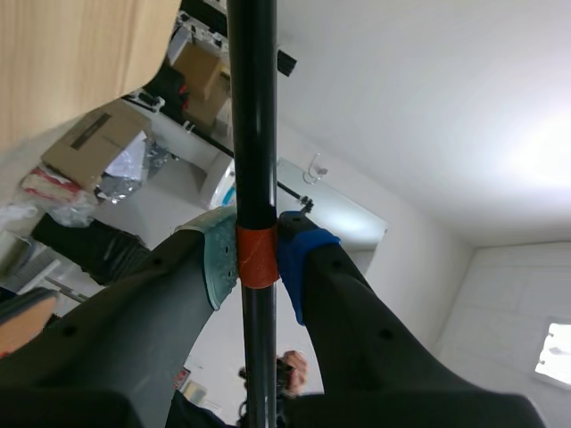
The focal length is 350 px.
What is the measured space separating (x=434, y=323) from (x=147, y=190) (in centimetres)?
213.2

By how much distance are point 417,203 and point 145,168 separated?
178.1cm

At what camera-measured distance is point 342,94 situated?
183.2cm

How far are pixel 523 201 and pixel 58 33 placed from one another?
2.093m

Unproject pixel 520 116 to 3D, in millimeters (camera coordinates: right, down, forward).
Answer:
(904, -378, 1358)

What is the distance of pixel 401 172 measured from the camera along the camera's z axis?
2208 mm

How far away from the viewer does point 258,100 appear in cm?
9.6

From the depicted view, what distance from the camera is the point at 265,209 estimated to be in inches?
4.38

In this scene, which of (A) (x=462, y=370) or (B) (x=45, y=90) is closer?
(B) (x=45, y=90)

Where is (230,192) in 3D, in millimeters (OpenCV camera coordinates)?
(-375, -125, 2173)

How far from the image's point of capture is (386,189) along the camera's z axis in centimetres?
251.5

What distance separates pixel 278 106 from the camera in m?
2.260

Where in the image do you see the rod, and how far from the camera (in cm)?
[252, 134], 10.0 cm

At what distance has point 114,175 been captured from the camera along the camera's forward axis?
174.3 cm

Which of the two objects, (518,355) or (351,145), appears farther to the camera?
(351,145)

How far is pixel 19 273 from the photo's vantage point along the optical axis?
1.726 m

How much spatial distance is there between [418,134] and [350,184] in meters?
0.757

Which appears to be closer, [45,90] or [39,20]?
[39,20]
